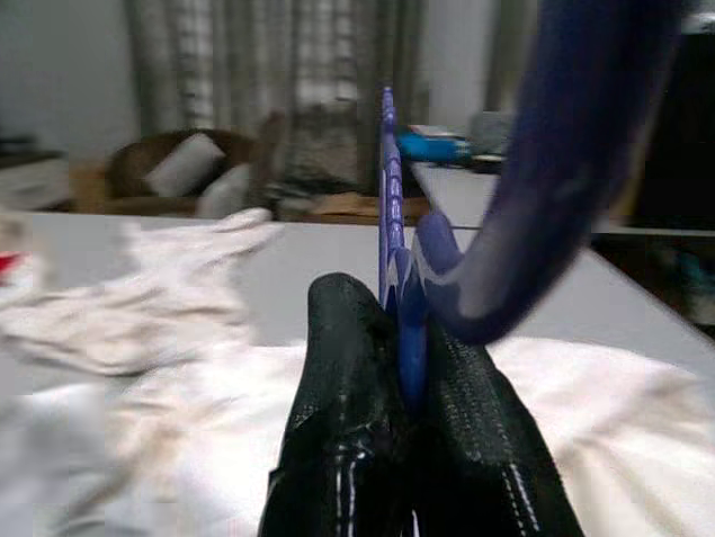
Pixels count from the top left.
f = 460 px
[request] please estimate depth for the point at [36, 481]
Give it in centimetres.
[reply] around 28.3 cm
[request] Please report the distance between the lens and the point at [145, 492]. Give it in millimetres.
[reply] around 279 mm
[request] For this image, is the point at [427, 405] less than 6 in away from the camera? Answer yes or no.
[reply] yes
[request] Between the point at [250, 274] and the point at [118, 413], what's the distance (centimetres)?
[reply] around 33.0 cm
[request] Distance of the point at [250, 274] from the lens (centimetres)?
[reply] around 65.6 cm
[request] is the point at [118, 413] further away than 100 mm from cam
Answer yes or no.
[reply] yes
